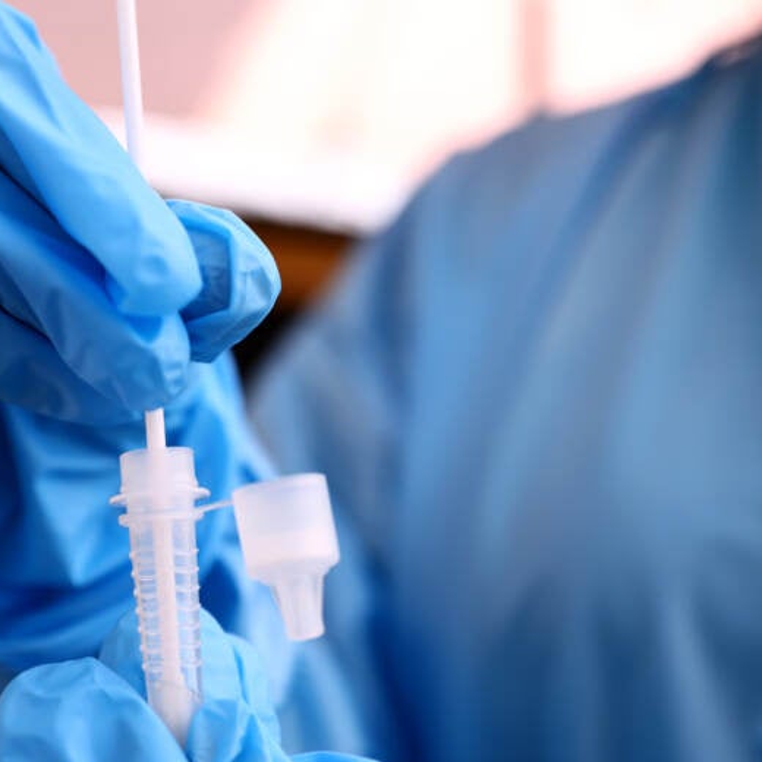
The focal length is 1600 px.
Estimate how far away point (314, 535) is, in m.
0.216
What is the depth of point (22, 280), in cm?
21.4
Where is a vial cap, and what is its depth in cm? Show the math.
Position in the image: (289, 545)
Endpoints: (277, 478), (308, 638)
Span in pixels = √((308 - 277)² + (638 - 478)²) = 163 px
True span ≈ 2.2 cm
Depth = focal length · true span / span in pixels = 1600 · 2.2 / 163 = 21.6 cm
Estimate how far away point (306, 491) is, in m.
0.215
